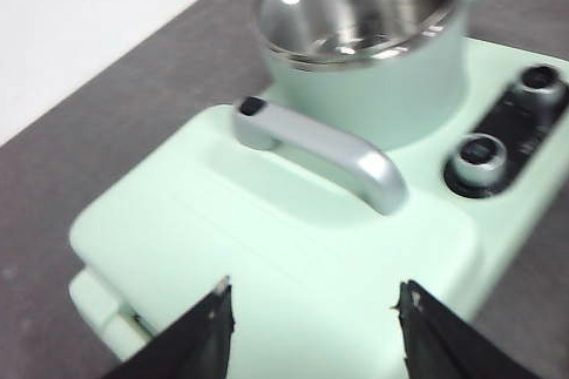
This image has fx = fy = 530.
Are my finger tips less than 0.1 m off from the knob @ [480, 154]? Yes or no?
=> no
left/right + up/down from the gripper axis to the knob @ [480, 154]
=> right: 0.109 m / down: 0.041 m
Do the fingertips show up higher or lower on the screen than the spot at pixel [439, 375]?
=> higher
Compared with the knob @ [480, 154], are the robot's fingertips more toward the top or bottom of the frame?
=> bottom
